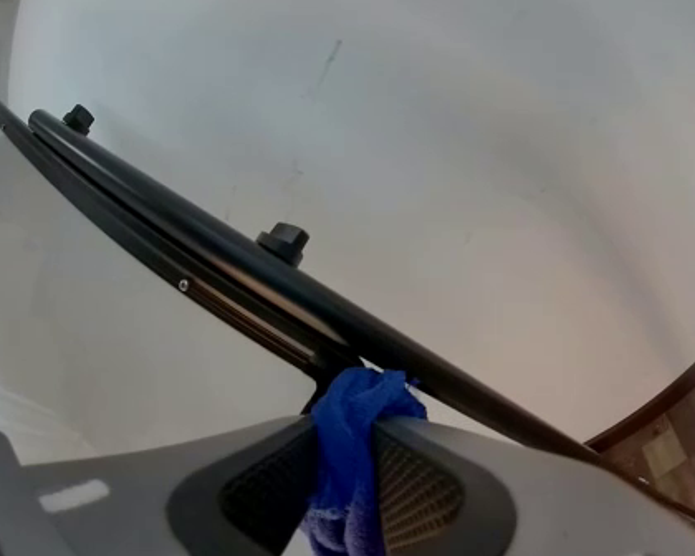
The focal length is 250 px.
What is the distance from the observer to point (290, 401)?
0.423 feet

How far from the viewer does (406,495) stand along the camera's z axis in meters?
0.07

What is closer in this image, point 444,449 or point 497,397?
point 444,449

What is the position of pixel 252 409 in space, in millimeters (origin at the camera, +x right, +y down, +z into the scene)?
(-56, 77, 131)

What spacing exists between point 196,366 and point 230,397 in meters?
0.03

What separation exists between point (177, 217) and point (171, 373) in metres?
0.09

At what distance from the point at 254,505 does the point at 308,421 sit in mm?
42

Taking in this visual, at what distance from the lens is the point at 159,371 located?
0.12 m

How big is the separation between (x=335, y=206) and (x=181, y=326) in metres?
0.12

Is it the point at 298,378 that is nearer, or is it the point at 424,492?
the point at 424,492

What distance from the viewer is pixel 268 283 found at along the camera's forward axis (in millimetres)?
113

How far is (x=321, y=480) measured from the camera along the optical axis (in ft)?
0.30

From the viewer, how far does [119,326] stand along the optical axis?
11.8 centimetres

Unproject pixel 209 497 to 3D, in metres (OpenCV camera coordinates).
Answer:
(-0.032, 0.050, 0.041)

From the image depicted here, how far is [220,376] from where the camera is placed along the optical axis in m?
0.13

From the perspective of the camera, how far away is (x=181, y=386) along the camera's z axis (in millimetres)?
126

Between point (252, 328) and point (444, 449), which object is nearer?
point (444, 449)

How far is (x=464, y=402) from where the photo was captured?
0.382 feet

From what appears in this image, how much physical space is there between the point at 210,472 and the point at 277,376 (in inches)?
2.94

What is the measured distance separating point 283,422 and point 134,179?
0.491 feet

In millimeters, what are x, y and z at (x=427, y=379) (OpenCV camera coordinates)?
(40, 50, 115)
